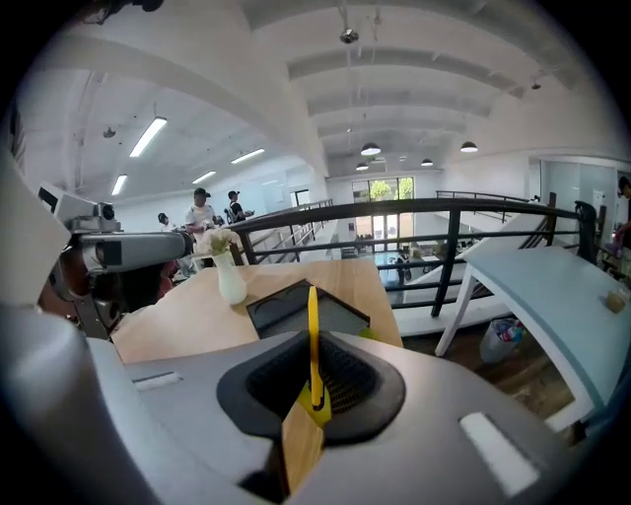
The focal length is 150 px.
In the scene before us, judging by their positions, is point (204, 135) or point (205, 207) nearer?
point (205, 207)

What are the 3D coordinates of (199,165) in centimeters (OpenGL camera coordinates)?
(-436.7, 341.5, -430.8)

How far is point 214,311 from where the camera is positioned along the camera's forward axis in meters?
0.506

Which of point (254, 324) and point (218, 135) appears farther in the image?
point (218, 135)

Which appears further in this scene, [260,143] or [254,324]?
[260,143]

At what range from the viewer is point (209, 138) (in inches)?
123.33

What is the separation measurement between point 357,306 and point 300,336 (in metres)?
0.375

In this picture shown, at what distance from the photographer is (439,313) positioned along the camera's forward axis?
0.970 meters

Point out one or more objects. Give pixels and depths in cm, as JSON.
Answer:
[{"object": "box", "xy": [296, 307], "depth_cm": 35.8}]

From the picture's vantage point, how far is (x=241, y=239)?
104.4 centimetres

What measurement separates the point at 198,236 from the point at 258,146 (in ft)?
13.769

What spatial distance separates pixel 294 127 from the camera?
2.385 m

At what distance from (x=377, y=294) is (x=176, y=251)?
50.5 cm

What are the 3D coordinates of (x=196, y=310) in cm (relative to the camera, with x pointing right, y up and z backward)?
(-50.8, -23.7, -52.2)

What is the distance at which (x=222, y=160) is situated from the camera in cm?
465.3

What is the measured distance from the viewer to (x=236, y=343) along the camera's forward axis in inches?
14.10

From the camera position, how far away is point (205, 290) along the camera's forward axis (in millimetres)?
672

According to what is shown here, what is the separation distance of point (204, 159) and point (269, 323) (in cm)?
648.4
